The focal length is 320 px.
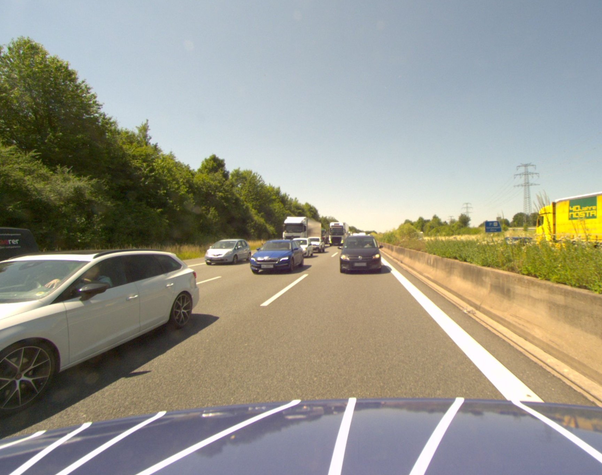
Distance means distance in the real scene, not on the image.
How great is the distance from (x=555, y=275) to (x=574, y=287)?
1.73 feet

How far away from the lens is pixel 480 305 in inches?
235

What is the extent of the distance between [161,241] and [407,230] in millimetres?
21941

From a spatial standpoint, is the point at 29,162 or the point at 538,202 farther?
the point at 29,162

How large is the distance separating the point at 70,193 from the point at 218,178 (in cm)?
2785

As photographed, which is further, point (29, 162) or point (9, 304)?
point (29, 162)

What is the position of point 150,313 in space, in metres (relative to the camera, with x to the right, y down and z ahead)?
(-2.17, 1.14, 5.20)

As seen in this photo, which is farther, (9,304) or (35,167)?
(35,167)

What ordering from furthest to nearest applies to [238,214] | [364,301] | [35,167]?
[238,214], [35,167], [364,301]

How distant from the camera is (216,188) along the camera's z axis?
4750cm

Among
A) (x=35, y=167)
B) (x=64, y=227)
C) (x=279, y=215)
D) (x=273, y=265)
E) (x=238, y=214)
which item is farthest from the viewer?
(x=279, y=215)

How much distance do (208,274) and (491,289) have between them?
12.7 meters

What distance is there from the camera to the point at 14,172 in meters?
17.9

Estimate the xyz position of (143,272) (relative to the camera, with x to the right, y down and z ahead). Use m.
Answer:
(-2.40, 0.55, 5.52)

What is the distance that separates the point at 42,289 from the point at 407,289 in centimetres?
815

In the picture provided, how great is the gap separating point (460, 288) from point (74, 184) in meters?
22.1

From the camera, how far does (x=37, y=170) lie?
21.0 m

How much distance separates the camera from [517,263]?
5.59 meters

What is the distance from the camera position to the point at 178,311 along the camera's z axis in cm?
583

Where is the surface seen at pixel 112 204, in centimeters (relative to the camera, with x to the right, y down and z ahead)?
(-1207, -216, 2345)

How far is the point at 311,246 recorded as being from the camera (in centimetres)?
2473

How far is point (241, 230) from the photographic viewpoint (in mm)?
51372

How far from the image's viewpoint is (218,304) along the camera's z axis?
28.5ft
